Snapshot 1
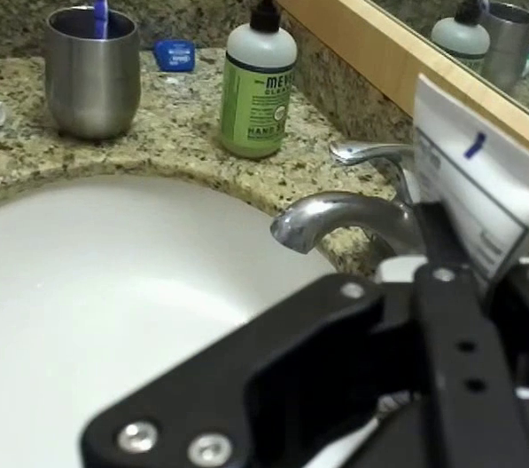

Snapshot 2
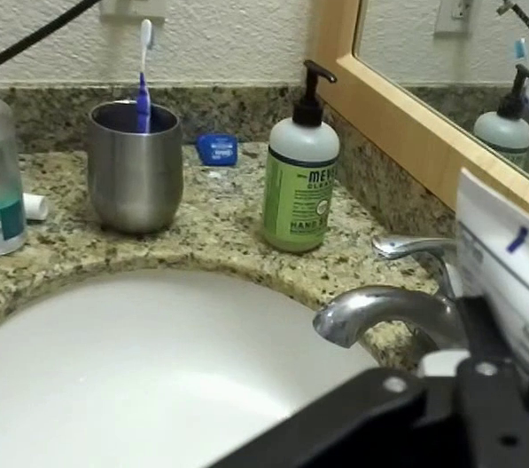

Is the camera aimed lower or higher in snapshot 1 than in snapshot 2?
lower
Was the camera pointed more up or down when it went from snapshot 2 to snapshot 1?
down
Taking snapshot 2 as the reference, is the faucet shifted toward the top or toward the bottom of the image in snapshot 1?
toward the top
